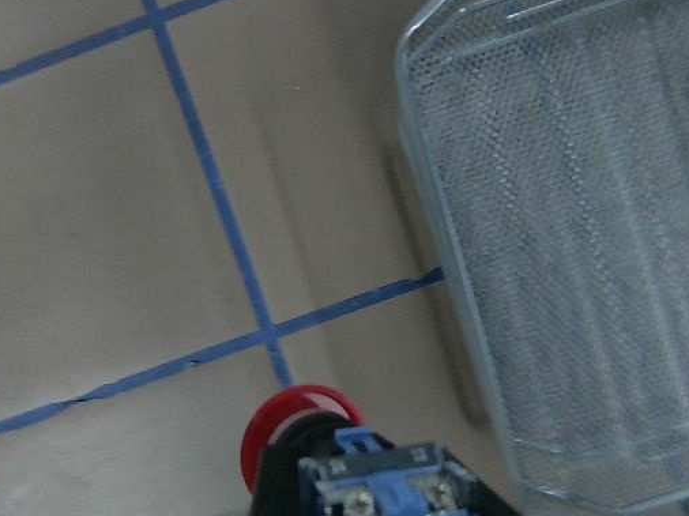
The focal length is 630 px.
What's the z-distance of the surface at (356, 312) from the camera?
A: 0.920 metres
B: 0.450 metres
C: 0.108 metres
D: 0.221 metres
-> B
Determine whether the surface at (486, 421) is positioned at a distance of less than 1.1 metres from the camera.
A: No
B: Yes
-> B
Can you tell how far the surface at (537, 219) is from the camera?
A: 1.441 metres
B: 0.788 metres
C: 0.431 metres
-> C
How far from the surface at (486, 421) is the surface at (651, 402)?
A: 0.202 metres
B: 0.111 metres
-> B
Calculate the distance from the surface at (356, 312) to the surface at (644, 377).
A: 0.498 metres
B: 0.127 metres
C: 0.200 metres
D: 0.316 metres
-> C
what depth is the surface at (644, 377) at
A: 0.440 metres
B: 0.264 metres
-> A
What is the distance between the surface at (572, 164) and the surface at (537, 219), measured point to point?
A: 0.066 metres
B: 0.102 metres
C: 0.043 metres
-> C
